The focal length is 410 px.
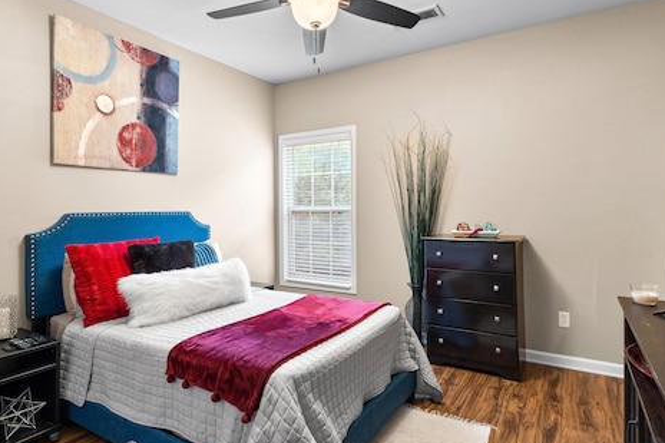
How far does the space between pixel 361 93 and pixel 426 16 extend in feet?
3.80

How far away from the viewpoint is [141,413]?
2004 millimetres

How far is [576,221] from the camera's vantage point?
3206 millimetres

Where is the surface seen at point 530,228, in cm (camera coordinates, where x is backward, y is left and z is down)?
(-338, -158, 5)

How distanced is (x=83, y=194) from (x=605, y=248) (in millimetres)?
3773

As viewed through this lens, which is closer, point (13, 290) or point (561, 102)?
point (13, 290)

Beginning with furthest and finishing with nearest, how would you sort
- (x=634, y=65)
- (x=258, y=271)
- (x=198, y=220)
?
(x=258, y=271), (x=198, y=220), (x=634, y=65)

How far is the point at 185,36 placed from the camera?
3271mm

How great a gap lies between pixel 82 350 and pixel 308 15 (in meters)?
2.16

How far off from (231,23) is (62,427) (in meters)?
2.90

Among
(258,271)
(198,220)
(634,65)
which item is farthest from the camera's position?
(258,271)

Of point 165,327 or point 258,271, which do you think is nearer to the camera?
point 165,327

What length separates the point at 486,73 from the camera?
3.49 meters

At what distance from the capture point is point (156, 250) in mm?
2812

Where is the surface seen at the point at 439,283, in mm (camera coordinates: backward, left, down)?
(-3309, -836, 480)

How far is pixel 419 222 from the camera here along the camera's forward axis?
369 centimetres

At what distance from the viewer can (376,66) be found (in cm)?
400

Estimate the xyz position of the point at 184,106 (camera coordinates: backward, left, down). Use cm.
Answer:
(-352, 129, -100)

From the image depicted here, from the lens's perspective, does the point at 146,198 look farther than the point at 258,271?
No

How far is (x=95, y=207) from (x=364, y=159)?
7.91 ft

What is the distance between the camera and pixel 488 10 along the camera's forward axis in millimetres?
2988

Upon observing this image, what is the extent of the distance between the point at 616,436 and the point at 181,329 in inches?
95.9

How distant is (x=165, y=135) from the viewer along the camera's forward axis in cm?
333
